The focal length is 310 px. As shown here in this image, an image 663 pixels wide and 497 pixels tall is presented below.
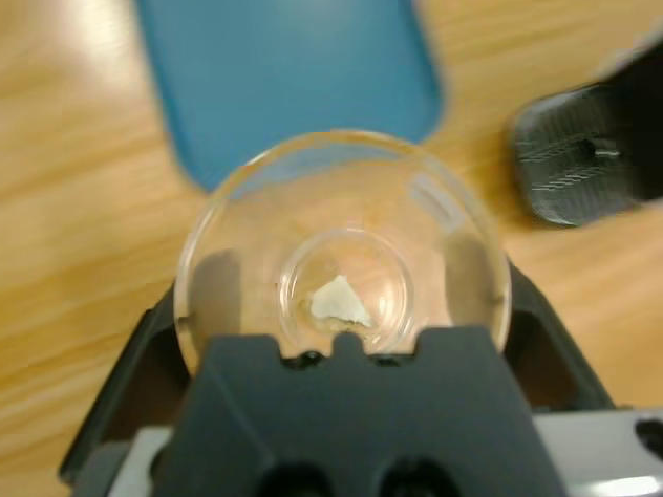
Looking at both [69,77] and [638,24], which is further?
[638,24]

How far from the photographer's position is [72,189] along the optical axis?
183 millimetres

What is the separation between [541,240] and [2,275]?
0.331m

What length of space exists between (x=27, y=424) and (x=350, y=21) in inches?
12.20

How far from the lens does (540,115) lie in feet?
0.628

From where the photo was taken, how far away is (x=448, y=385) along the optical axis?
4.6 centimetres

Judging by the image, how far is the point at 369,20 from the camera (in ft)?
0.698

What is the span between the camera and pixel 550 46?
0.745 ft

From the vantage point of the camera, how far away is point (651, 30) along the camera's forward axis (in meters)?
0.241

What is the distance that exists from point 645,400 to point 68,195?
1.298ft

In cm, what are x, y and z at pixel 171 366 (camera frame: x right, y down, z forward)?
(-4.3, 3.1, 8.2)

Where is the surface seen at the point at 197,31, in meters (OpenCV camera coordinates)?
(-0.082, -0.133, 0.201)

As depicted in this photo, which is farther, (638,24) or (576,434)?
(638,24)

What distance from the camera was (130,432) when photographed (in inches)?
2.61

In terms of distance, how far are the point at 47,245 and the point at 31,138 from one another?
6.4 cm

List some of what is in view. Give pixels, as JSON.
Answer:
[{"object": "tumbler", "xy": [341, 261]}]

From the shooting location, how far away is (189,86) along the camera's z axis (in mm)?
196
